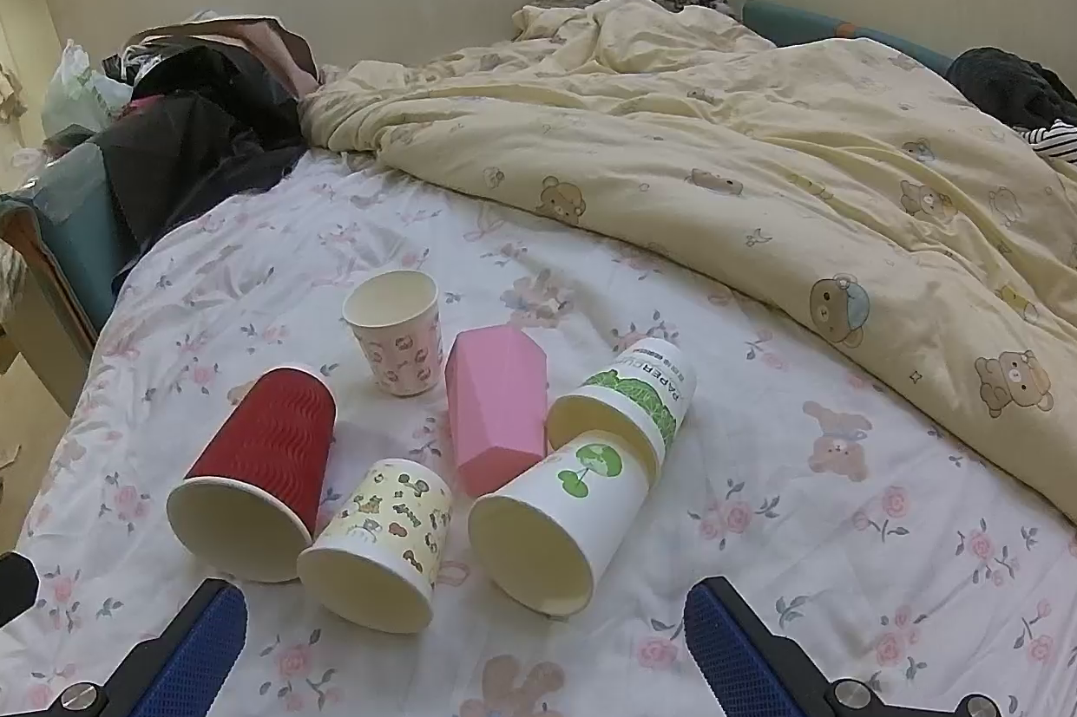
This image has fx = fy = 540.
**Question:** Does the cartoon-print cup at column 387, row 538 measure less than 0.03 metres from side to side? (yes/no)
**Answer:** No

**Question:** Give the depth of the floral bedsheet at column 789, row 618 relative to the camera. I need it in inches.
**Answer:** 9

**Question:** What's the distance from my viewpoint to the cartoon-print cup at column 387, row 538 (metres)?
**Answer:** 0.24

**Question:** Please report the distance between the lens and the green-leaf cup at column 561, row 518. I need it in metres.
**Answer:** 0.22

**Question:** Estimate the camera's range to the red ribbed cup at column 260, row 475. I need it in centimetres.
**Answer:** 26

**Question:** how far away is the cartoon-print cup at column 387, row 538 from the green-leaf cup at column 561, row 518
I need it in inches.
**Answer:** 3

